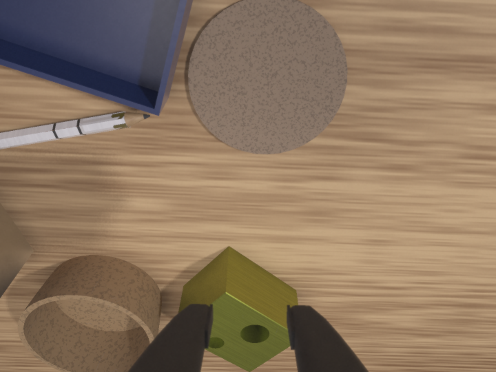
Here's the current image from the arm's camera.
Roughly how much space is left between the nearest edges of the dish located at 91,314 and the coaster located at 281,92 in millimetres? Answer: approx. 130 mm
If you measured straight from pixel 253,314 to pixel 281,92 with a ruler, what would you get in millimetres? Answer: approx. 148 mm
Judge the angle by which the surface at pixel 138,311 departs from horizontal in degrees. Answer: approx. 87°
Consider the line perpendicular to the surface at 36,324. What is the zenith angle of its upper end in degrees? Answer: approx. 86°
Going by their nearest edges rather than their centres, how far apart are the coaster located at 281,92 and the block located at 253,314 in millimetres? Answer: approx. 82 mm
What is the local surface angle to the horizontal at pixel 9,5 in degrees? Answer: approx. 0°
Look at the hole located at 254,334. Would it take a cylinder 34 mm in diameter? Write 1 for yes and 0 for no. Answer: 0
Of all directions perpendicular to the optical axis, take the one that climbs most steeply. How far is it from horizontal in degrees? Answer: approx. 33°
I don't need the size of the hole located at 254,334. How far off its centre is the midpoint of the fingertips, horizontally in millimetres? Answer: approx. 135 mm
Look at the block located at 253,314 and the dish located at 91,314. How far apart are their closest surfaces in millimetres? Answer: approx. 17 mm
